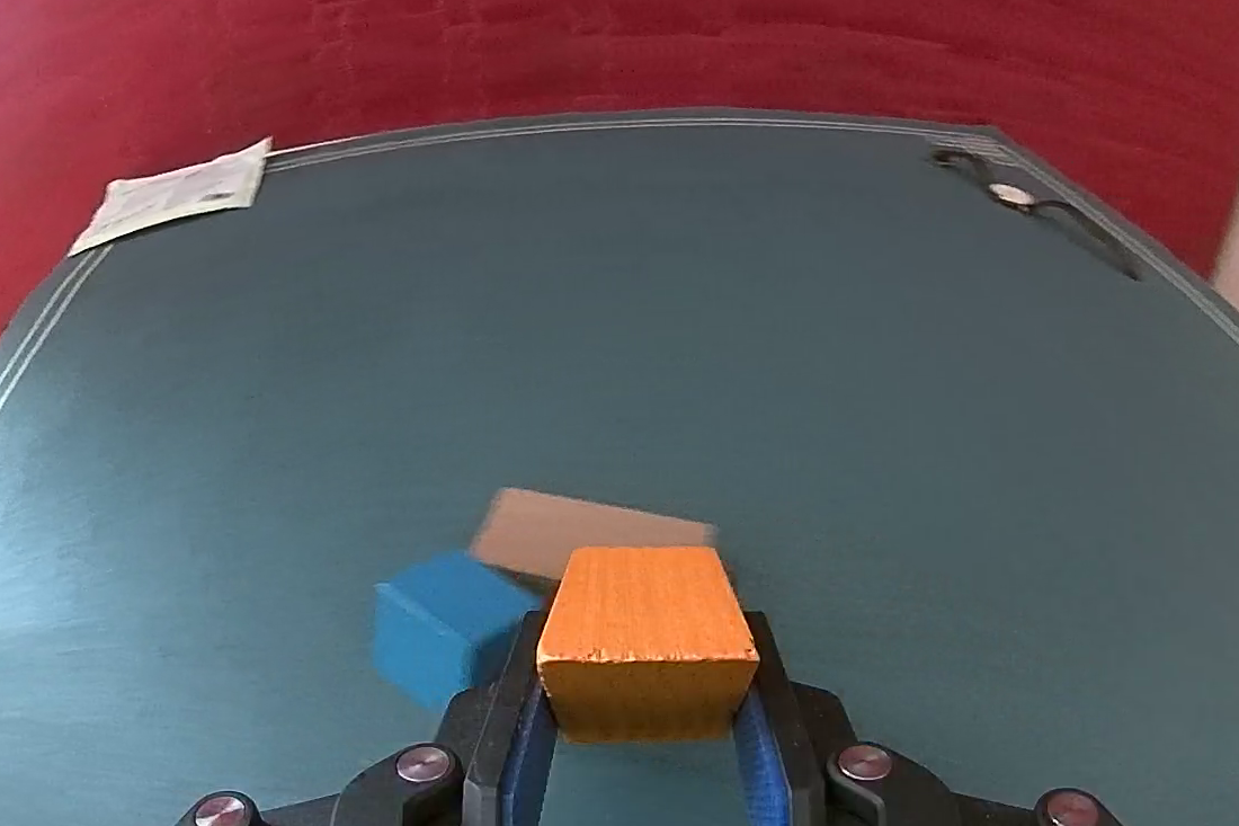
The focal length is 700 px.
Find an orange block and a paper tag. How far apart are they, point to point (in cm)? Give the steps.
Orange block: at (644, 653), depth ~ 9.3 cm
Paper tag: at (219, 185), depth ~ 38.4 cm
Gap in the image plane ~ 36.1 cm
Depth gap = 38.4 - 9.3 = 29.1 cm
Distance = sqrt(gap in the image plane**2 + depth gap**2) = sqrt(36.1**2 + 29.1**2) = 46.4 cm
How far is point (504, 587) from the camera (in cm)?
16.3
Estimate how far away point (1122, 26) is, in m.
0.499
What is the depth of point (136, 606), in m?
0.165
